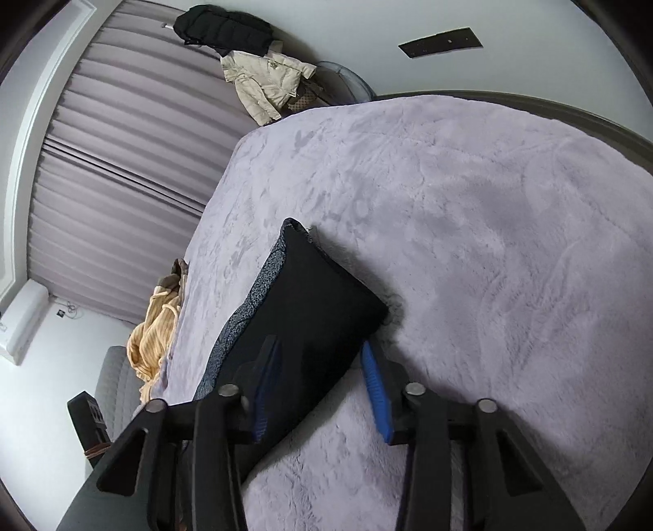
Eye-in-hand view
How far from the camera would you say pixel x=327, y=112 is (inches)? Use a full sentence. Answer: Relative to the camera, pixel x=327, y=112 sits at a depth of 12.5 in.
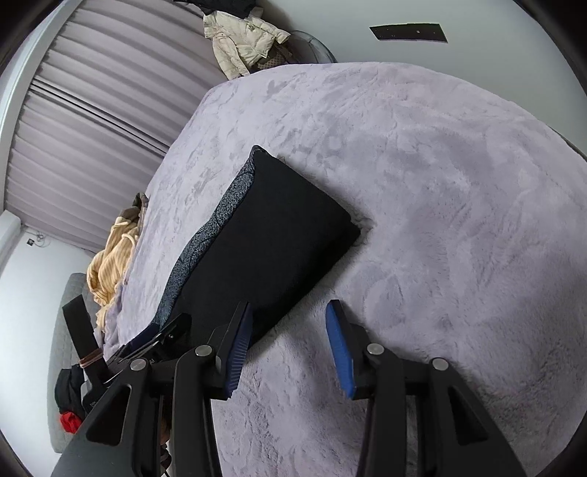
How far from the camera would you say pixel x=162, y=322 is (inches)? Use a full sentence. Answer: Relative to the camera, pixel x=162, y=322 sits at a depth of 10.4 in.
